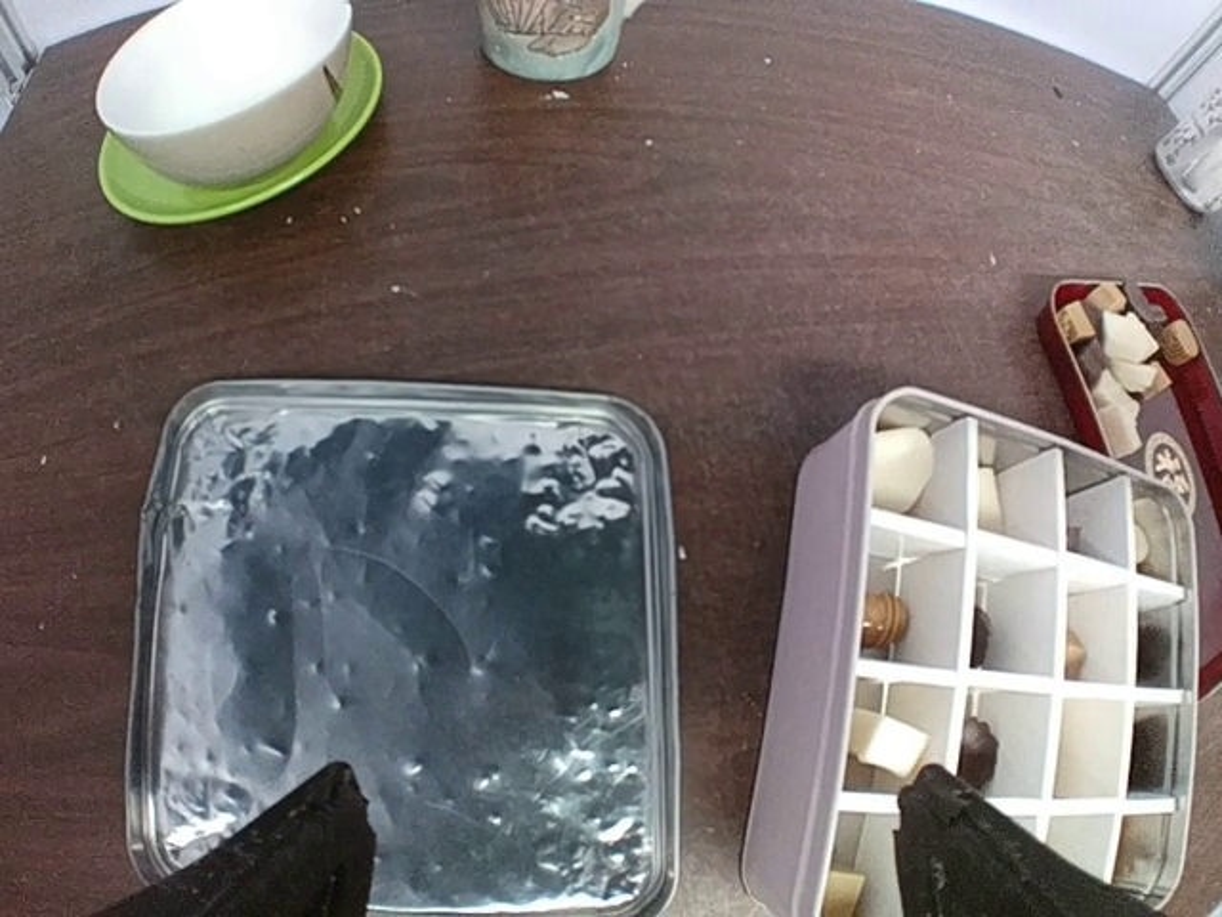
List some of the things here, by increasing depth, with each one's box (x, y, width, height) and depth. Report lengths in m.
white chocolate piece: [850, 709, 80, 70], 0.178 m
brown chocolate piece: [957, 716, 42, 75], 0.194 m
brown chocolate piece: [970, 606, 21, 63], 0.206 m
clear glass: [128, 382, 550, 533], 0.208 m
brown chocolate piece: [861, 594, 48, 56], 0.209 m
green plate: [97, 32, 287, 193], 0.217 m
white chocolate piece: [871, 428, 63, 84], 0.219 m
white chocolate piece: [978, 434, 19, 34], 0.221 m
white bowl: [95, 0, 256, 185], 0.226 m
white chocolate piece: [978, 468, 26, 65], 0.230 m
white chocolate piece: [1096, 405, 46, 53], 0.258 m
light blue mug: [479, 0, 159, 82], 0.265 m
white chocolate piece: [1109, 359, 52, 35], 0.270 m
brown chocolate piece: [1056, 302, 40, 44], 0.274 m
white chocolate piece: [1090, 369, 50, 49], 0.274 m
white chocolate piece: [1104, 311, 55, 52], 0.275 m
white chocolate piece: [1085, 283, 42, 30], 0.287 m

